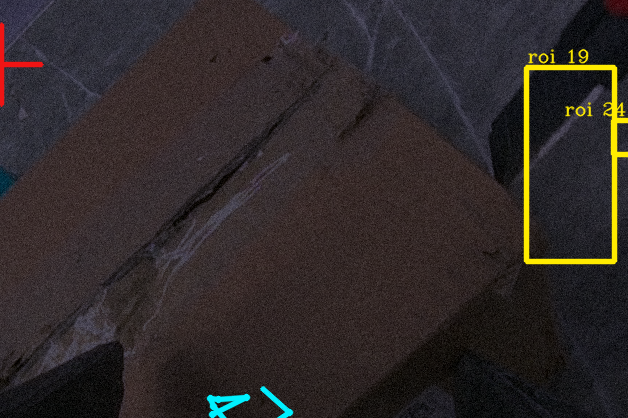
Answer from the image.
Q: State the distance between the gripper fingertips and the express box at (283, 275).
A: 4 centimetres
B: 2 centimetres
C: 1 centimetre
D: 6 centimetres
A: B
